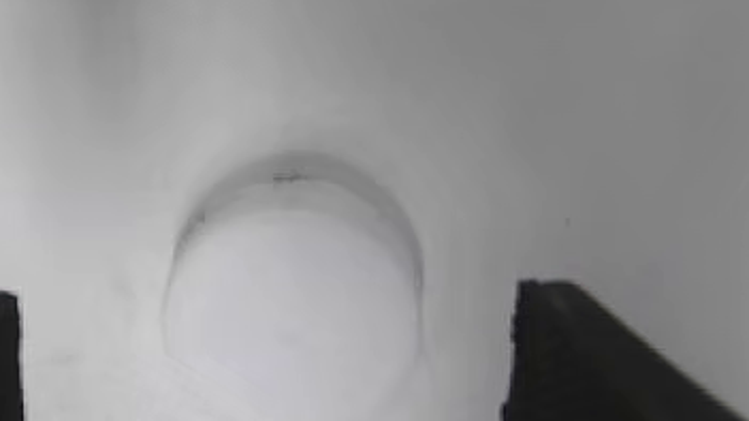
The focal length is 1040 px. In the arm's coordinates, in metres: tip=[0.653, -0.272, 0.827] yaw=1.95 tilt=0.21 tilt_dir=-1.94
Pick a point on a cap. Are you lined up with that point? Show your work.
Cap: pixel (293, 291)
Where the gripper would land: (298, 254)
Offset right in the picture ~ 0.000 m
Offset up in the picture ~ -0.006 m
Picture right, in the arm's axes = (cos(yaw), sin(yaw)) = (cos(1.95), sin(1.95)) = (-0.370, 0.929)
Picture up, in the arm's axes = (-sin(yaw), cos(yaw)) = (-0.929, -0.370)
Move = offset right * picture right + offset up * picture up = 0.000 * (-0.370, 0.929) + (-0.006) * (-0.929, -0.370) = (0.006, 0.002) m
New position = tip + move = (0.653, -0.272) + (0.006, 0.002) = (0.659, -0.270) m
Distance to move = sqrt(0.006**2 + 0.002**2) = 0.006 m
Lined up (within 0.02 m)? 0.006 < 0.02, so yes
